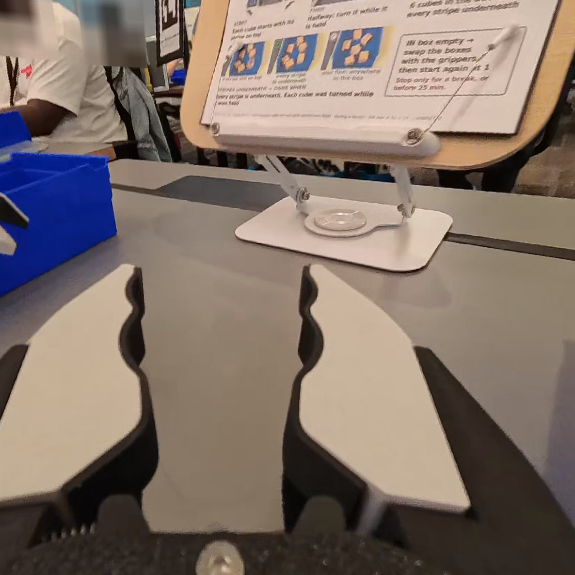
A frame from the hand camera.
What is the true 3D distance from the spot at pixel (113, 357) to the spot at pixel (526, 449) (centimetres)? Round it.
About 24 centimetres.
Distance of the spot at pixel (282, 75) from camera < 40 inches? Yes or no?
Yes.
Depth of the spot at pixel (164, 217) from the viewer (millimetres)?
About 557 millimetres.
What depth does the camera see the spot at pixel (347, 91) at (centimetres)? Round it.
About 35 centimetres.
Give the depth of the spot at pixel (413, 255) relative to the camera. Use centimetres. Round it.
About 43 centimetres.
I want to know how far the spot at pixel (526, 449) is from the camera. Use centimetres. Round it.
About 24 centimetres.
